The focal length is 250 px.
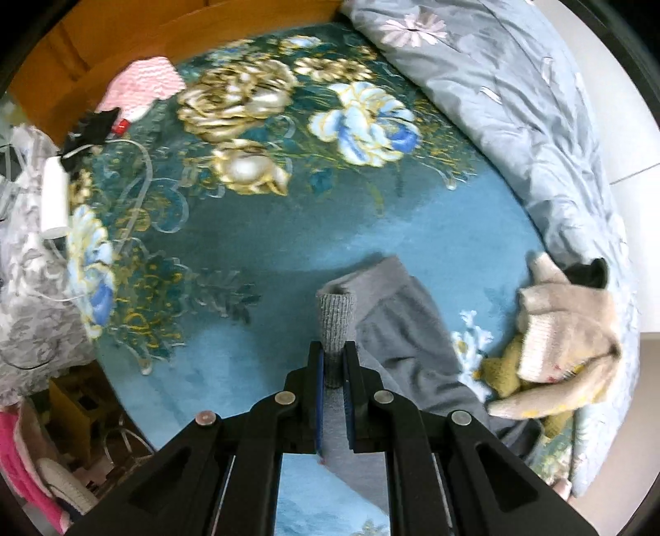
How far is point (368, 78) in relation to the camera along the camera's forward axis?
36.9 cm

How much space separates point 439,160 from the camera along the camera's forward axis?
0.372m

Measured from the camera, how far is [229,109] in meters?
0.315

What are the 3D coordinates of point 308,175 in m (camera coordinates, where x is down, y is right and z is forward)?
(-0.145, -0.027, 0.330)

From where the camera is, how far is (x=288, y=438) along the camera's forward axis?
67 millimetres

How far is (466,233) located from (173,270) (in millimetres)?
433

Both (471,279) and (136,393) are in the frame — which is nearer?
(136,393)

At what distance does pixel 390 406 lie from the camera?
0.072 meters

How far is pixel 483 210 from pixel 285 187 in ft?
1.107

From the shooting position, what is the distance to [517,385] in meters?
0.312

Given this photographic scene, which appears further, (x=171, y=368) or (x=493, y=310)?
(x=493, y=310)

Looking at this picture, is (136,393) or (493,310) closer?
(136,393)

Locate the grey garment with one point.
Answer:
[395, 330]

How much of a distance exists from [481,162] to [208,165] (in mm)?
484

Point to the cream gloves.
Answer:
(565, 330)

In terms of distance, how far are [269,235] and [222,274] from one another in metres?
0.077

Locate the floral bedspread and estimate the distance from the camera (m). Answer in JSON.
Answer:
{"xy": [256, 230], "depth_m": 0.307}

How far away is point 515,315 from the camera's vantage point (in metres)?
0.366

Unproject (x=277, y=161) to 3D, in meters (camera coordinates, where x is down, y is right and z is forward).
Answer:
(-0.168, -0.072, 0.325)

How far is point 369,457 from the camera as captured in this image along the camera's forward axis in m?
0.214
